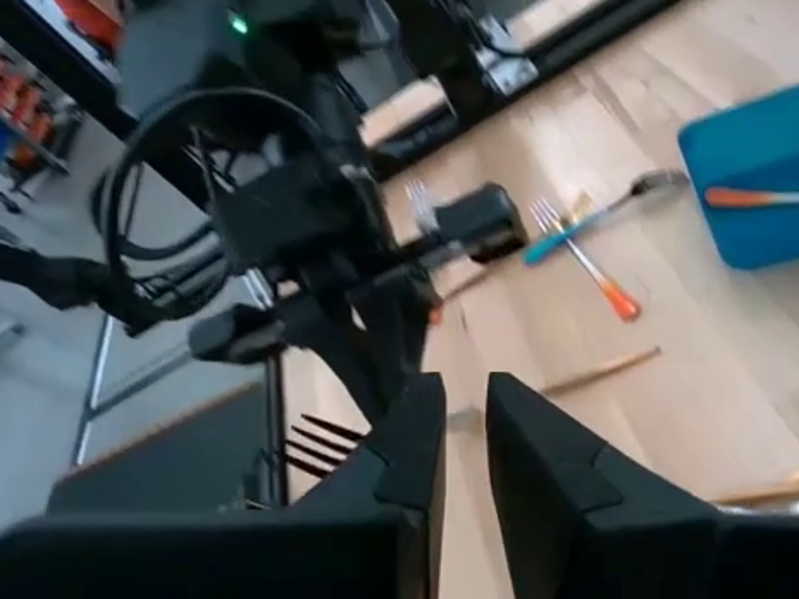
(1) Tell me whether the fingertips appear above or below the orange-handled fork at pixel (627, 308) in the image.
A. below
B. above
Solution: A
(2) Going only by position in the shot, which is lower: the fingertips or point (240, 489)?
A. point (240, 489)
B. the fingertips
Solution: A
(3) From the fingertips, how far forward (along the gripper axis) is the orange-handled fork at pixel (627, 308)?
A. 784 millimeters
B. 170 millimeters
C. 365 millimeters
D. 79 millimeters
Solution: C
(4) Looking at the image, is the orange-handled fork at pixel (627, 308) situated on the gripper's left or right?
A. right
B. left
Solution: A
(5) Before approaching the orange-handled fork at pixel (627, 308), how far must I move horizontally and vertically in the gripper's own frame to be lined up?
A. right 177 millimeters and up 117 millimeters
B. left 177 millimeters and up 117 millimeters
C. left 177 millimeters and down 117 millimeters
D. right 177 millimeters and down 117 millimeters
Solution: D
